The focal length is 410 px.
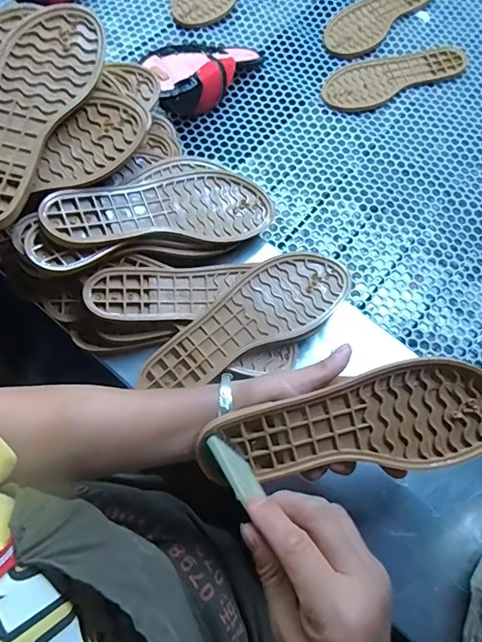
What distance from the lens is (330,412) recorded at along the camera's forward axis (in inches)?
12.72

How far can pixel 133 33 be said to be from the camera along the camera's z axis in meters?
0.660

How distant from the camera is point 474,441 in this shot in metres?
0.334

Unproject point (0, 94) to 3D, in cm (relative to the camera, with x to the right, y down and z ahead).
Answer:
(-23.0, -21.7, 40.3)

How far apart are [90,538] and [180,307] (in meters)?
0.250

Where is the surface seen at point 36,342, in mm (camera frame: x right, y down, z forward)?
(-426, 45, 868)

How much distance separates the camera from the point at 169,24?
0.672 meters

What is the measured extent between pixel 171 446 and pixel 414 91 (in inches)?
24.94

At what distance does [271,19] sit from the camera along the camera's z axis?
2.264 feet

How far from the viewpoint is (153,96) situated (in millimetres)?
496

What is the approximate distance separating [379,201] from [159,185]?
0.965 feet

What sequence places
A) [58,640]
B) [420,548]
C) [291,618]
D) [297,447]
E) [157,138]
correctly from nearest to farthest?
[58,640], [291,618], [297,447], [420,548], [157,138]

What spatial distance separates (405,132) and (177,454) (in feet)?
1.835

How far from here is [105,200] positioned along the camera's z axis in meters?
0.433

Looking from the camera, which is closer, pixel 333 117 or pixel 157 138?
pixel 157 138

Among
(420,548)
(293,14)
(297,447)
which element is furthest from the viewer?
(293,14)

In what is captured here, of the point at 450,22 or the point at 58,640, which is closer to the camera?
the point at 58,640

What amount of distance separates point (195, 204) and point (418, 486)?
385mm

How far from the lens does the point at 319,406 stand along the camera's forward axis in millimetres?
322

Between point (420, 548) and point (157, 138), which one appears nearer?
point (420, 548)

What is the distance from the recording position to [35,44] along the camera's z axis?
41.4 centimetres

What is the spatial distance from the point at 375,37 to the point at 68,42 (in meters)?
0.500

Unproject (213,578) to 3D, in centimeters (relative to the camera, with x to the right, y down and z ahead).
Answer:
(-2.6, 23.8, 38.1)
